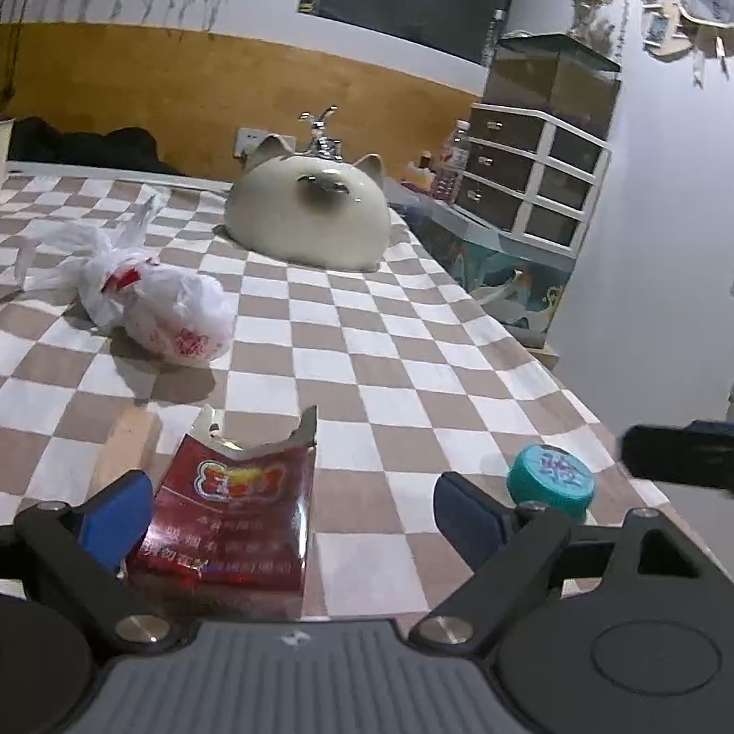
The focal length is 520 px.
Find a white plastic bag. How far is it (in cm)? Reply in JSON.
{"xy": [178, 312], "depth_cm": 25.1}
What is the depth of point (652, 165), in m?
0.832
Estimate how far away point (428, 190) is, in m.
1.260
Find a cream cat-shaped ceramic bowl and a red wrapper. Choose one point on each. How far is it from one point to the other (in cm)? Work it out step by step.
Cream cat-shaped ceramic bowl: at (301, 209), depth ≈ 48.3 cm
Red wrapper: at (197, 551), depth ≈ 14.1 cm
Gap in the image plane ≈ 20.3 cm
Depth gap = 48.3 - 14.1 = 34.2 cm
Distance = √(gap in the image plane² + depth gap²) = √(20.3² + 34.2²) = 39.8 cm
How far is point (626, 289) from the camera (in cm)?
92.5
